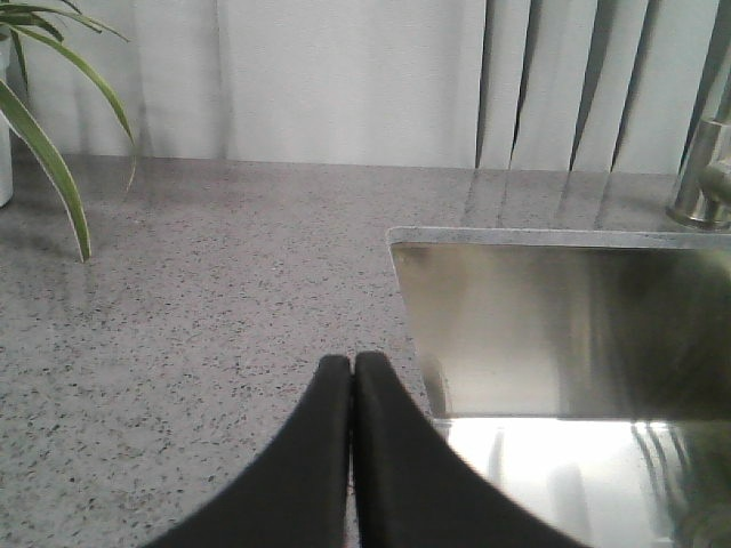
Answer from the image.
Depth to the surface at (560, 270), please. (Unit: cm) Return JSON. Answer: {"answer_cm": 50.4}
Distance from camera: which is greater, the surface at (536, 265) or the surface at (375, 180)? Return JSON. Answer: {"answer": "surface at (375, 180)"}
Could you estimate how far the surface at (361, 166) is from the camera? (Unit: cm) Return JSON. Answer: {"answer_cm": 63.6}
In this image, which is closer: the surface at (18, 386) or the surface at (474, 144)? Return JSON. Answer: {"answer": "surface at (18, 386)"}
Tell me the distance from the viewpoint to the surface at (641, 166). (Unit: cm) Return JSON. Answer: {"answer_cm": 66.2}
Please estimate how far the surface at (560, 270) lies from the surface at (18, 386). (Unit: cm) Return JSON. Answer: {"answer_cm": 41.9}
